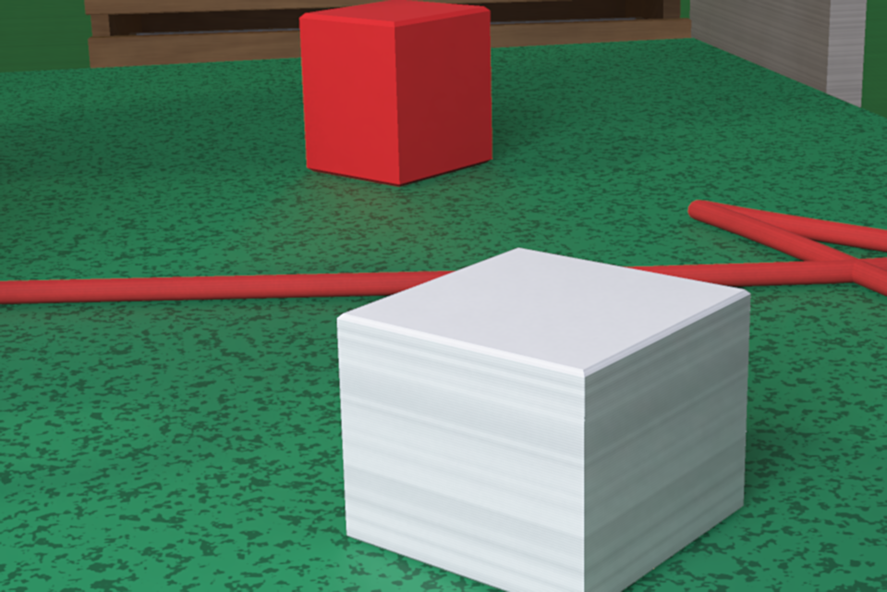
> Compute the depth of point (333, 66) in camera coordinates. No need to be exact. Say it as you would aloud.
forty-five centimetres
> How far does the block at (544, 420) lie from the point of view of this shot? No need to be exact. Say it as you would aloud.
twenty-one centimetres
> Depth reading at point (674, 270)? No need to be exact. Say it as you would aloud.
thirty-five centimetres
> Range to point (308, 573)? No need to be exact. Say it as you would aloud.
twenty-three centimetres
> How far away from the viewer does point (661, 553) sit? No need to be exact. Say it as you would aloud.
twenty-two centimetres
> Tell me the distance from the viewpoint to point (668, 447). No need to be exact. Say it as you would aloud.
twenty-two centimetres
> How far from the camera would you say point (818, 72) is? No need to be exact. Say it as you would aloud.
one hundred seventy-four centimetres
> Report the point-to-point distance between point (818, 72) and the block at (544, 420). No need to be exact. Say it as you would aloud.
one hundred sixty-one centimetres
